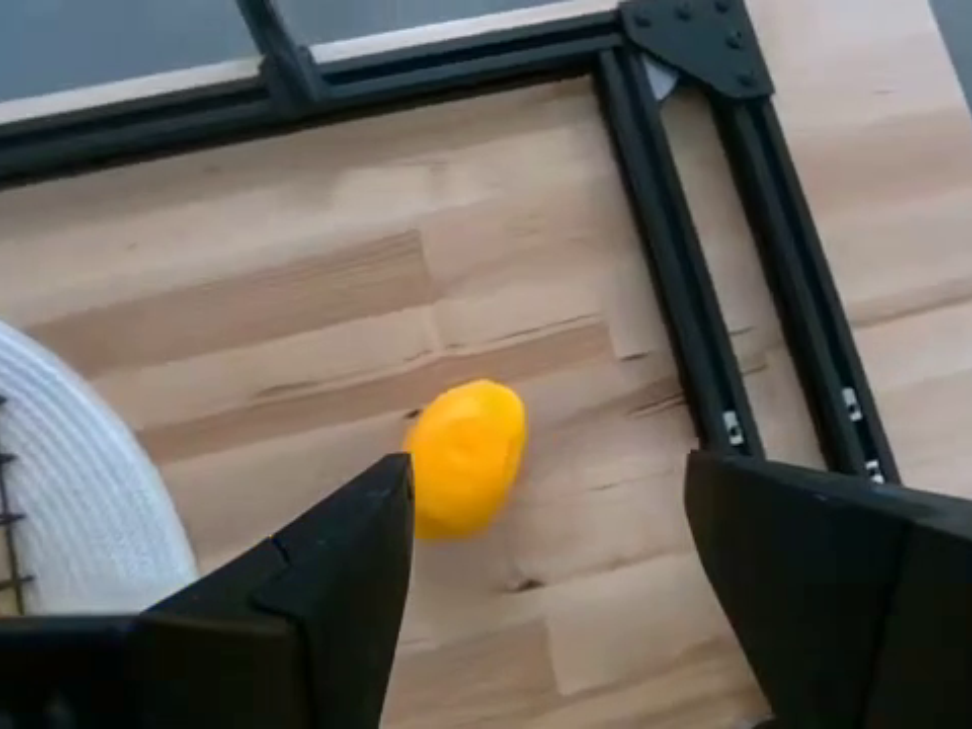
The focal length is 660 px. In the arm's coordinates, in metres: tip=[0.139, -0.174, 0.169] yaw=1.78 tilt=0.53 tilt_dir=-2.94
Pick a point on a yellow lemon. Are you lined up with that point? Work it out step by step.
Yellow lemon: pixel (464, 444)
Spot straight below the gripper: (518, 479)
Error right in the picture ≈ -0.021 m
Error up in the picture ≈ 0.013 m
Picture right, in the arm's axes = (cos(yaw), sin(yaw)) = (cos(1.78), sin(1.78)) = (-0.208, 0.978)
Picture up, in the arm's axes = (-sin(yaw), cos(yaw)) = (-0.978, -0.208)
Move = error right · picture right + error up · picture up = -0.021 · (-0.208, 0.978) + 0.013 · (-0.978, -0.208) = (-0.008, -0.023) m
Goal = tip + move = (0.139, -0.174) + (-0.008, -0.023) = (0.131, -0.197) m
Length of the move = √((-0.008)² + (-0.023)²) = 0.024 m
Lined up (within 0.02 m)? 0.024 ≥ 0.02, so no
